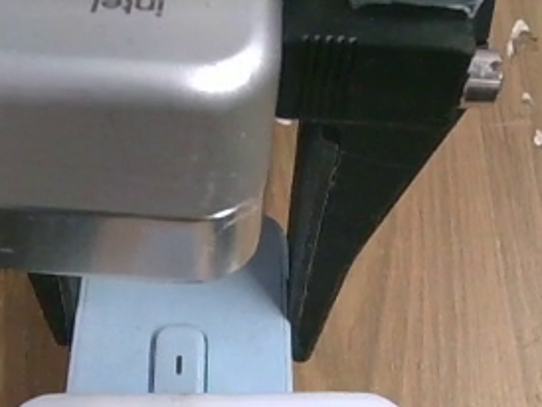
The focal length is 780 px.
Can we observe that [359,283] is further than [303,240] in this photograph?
Yes

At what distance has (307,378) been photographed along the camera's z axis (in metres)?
0.187

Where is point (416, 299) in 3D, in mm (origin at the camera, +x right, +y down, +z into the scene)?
(36, 24, 199)

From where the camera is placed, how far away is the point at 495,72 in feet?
0.218

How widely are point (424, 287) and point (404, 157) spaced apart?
0.080 metres

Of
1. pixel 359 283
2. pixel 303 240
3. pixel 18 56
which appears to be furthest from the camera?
pixel 359 283

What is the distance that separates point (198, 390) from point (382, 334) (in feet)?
0.203

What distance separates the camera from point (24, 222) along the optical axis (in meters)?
0.064

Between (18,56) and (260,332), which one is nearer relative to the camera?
(18,56)

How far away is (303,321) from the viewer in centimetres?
15.5

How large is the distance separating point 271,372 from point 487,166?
10.0 cm

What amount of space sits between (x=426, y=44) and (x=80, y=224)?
1.24 inches

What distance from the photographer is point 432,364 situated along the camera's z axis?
19.1 centimetres

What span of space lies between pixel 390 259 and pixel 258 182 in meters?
0.143

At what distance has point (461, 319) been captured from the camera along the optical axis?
0.648ft

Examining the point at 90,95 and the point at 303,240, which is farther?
the point at 303,240

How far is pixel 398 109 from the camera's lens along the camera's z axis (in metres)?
0.066

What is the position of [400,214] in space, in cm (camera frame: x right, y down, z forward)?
(3.4, 0.3, 21.0)

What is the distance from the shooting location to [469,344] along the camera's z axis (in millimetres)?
194

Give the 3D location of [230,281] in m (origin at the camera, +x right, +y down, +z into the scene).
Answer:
(-0.009, 0.016, 0.162)

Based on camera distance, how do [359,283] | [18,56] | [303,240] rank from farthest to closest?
[359,283]
[303,240]
[18,56]

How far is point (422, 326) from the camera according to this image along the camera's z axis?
19.5 centimetres
